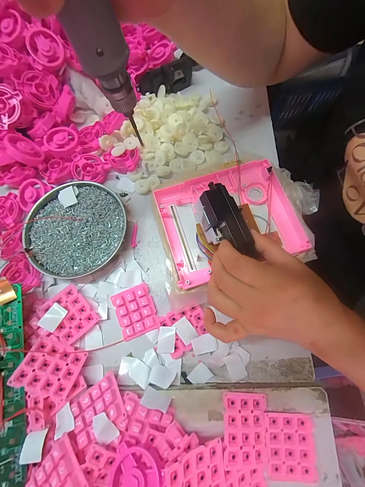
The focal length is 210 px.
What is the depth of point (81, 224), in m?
0.27
